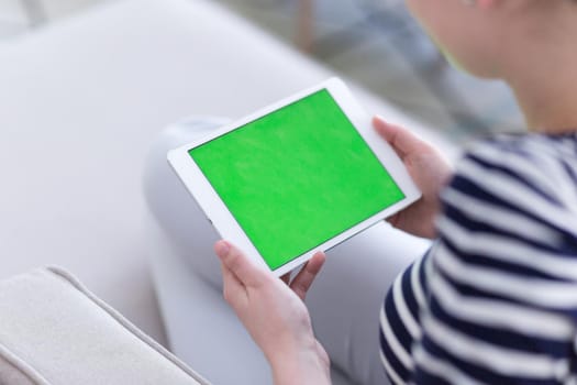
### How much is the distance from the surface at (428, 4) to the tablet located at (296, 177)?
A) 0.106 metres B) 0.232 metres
B)

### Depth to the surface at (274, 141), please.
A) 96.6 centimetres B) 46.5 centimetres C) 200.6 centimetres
A)

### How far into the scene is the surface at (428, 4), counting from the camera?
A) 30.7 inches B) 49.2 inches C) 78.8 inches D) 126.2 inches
A)

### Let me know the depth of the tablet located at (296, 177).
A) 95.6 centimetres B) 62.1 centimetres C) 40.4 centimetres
A)

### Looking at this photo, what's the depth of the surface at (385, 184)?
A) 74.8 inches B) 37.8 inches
B)

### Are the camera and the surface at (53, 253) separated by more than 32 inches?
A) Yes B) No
A)

